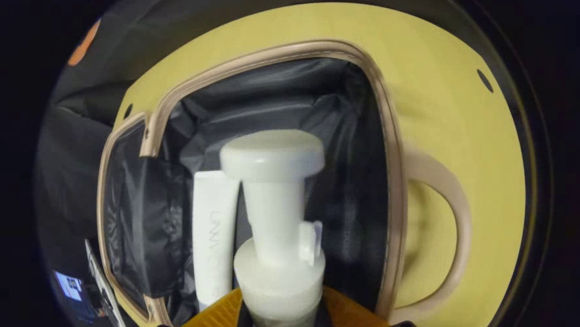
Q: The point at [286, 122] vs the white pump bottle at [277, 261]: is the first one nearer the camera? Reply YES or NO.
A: NO
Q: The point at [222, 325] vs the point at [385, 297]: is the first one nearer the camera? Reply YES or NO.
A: YES
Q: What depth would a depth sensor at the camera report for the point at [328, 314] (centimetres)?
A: 8.0 cm
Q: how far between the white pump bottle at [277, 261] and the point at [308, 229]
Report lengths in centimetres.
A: 1.9 cm
